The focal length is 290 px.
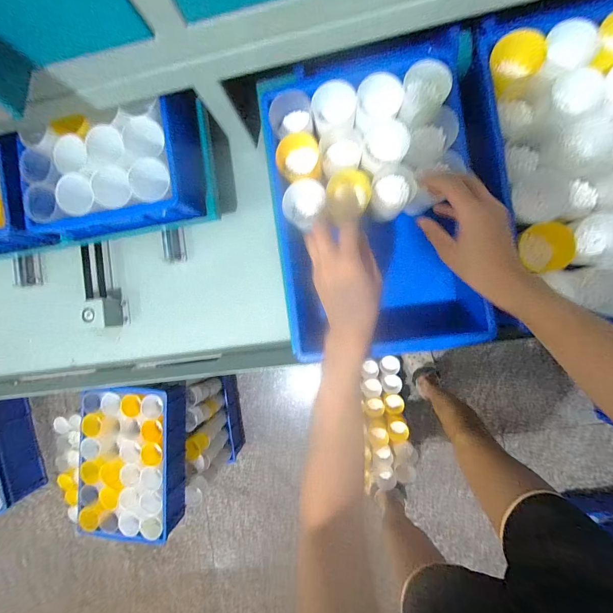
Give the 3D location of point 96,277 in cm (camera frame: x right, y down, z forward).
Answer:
(-44.2, -6.1, 59.9)

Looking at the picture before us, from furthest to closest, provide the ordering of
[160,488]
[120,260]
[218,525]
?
[218,525]
[160,488]
[120,260]

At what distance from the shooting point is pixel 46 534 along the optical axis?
1.329 metres

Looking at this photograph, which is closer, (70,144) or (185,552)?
(70,144)

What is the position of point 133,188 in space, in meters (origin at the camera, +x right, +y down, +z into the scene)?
(-0.272, -0.186, 0.446)

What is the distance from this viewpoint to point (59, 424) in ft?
3.325

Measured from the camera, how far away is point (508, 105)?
0.402 m

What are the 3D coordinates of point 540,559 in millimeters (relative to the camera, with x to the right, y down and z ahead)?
(364, 392, 453)

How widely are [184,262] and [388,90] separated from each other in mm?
476

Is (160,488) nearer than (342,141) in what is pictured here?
No

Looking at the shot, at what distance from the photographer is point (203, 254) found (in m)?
0.616

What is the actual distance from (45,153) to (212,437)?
841 millimetres

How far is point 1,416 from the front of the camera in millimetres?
1121

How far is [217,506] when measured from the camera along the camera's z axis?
1.179m

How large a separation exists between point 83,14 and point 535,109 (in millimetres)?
583

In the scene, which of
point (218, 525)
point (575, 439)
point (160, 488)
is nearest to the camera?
point (160, 488)

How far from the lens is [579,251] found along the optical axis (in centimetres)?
40.0

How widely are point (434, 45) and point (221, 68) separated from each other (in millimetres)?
334

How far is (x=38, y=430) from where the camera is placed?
4.041 feet

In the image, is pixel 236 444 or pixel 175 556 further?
pixel 175 556

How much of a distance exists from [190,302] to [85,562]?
1.472 metres

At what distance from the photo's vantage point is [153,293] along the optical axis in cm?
60.9

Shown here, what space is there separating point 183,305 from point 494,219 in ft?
1.878
